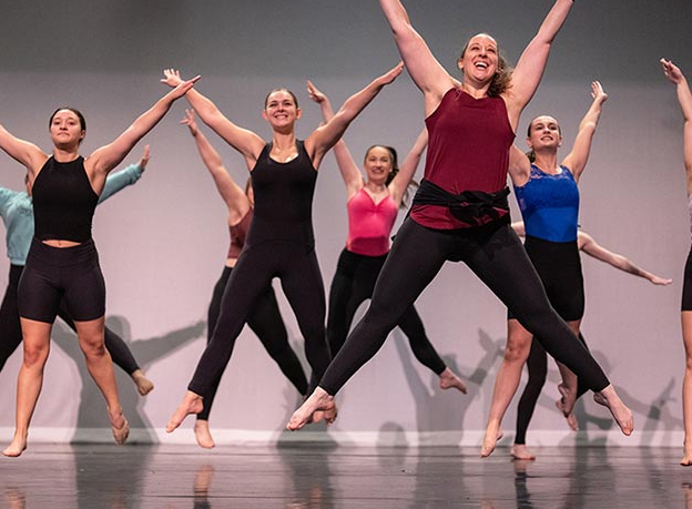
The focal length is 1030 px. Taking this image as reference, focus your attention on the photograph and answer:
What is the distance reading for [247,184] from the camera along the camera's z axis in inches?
245

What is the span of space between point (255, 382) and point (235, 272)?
7.69 ft

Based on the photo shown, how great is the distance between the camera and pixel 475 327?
694cm

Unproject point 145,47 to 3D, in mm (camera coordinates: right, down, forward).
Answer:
(-1369, -1420, 7065)

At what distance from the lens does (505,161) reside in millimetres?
3742

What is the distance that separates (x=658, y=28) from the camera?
7003 mm

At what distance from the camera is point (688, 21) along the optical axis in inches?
276

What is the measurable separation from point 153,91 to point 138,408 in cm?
216

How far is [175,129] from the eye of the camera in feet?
23.2

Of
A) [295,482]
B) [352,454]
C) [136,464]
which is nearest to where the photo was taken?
[295,482]

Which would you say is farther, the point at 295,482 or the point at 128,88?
the point at 128,88

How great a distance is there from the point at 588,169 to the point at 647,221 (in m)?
0.53

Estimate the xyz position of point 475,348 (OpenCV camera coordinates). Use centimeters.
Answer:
(87, 63, 692)

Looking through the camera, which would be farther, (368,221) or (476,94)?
(368,221)

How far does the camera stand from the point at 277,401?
691cm

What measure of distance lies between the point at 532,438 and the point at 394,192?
1.99 m

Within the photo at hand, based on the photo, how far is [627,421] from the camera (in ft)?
12.5

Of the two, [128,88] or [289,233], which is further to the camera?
[128,88]

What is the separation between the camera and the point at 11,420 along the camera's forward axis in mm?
6920

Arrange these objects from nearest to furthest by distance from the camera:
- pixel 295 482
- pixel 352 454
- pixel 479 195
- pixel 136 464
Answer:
pixel 479 195 → pixel 295 482 → pixel 136 464 → pixel 352 454

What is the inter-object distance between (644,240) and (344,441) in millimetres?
2454

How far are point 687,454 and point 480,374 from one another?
2.32 metres

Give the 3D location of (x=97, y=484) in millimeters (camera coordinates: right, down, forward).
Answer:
(-983, 906, 4105)
